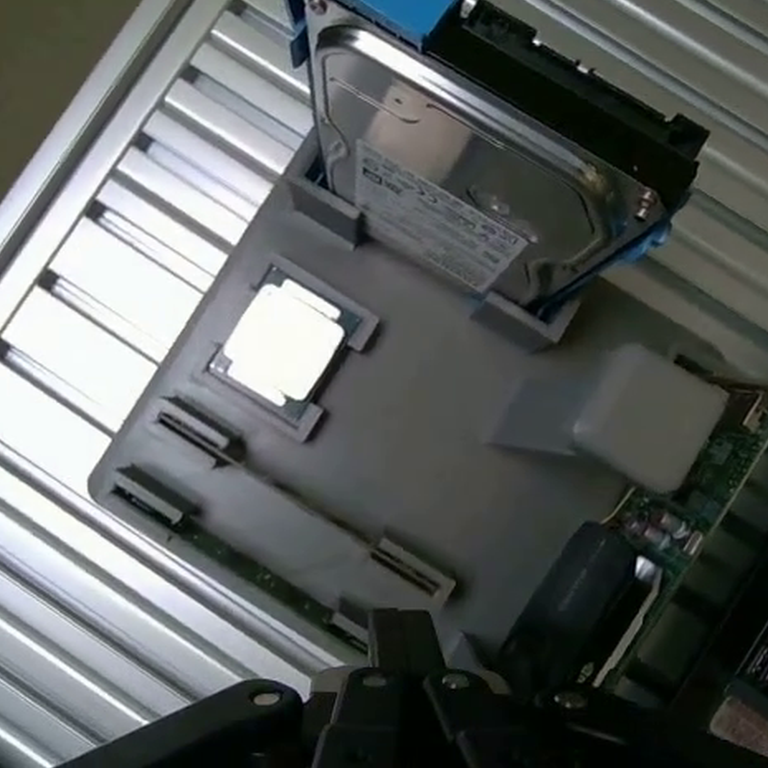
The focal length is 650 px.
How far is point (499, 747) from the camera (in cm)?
8.4
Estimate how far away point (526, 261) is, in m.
0.212
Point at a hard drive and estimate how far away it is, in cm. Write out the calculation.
Location: (491, 161)
Endpoints: (309, 49), (648, 247)
Span in pixels = √((648 - 309)² + (247 - 49)²) = 393 px
True span ≈ 10.2 cm
Distance from the camera = focal length · true span / span in pixels = 650 · 10.2 / 393 = 16.9 cm
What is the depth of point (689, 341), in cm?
29.7
